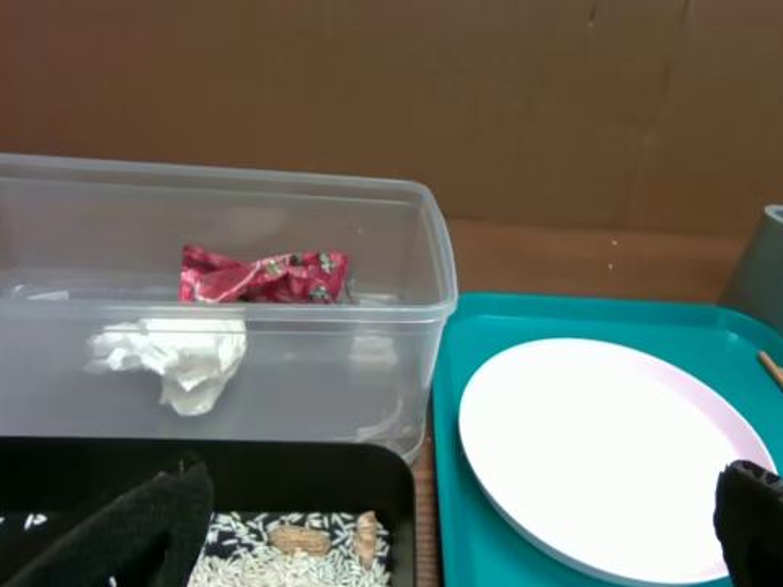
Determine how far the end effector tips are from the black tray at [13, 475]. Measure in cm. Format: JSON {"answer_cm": 25.5}
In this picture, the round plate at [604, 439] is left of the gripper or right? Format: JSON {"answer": "right"}
